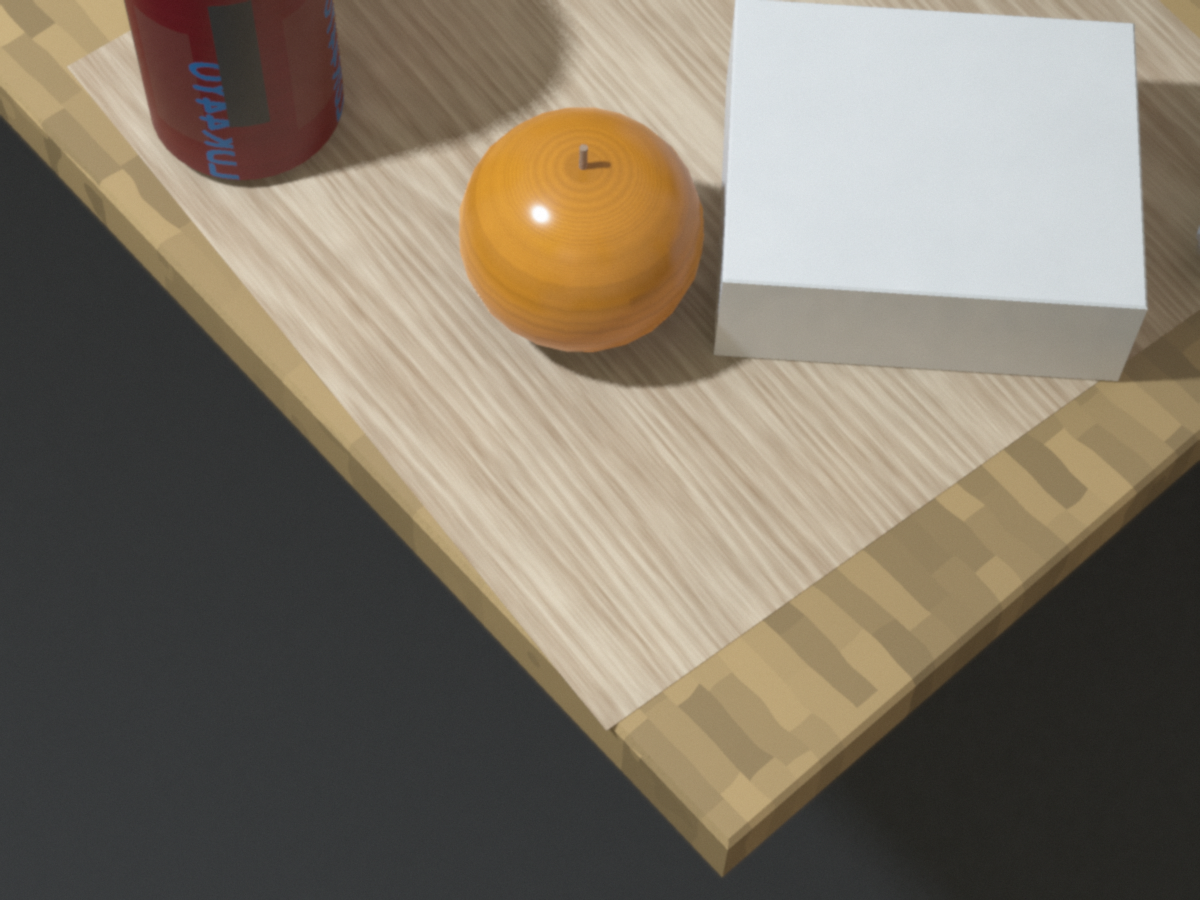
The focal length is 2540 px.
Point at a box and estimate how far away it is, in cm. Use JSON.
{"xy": [931, 191], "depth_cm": 80.3}
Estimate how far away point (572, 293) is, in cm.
77.5
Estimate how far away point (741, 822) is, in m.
0.75
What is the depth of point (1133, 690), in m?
1.49
